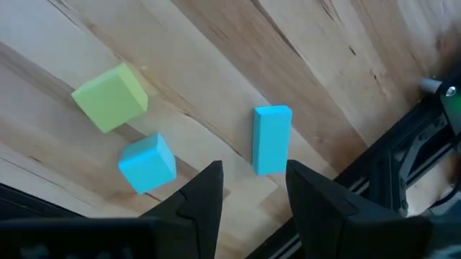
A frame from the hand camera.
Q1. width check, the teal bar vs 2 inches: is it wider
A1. nope

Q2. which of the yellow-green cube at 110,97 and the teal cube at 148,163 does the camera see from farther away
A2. the teal cube

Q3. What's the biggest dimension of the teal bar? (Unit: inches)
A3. about 2.5 inches

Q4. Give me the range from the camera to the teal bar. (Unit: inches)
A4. about 7.9 inches

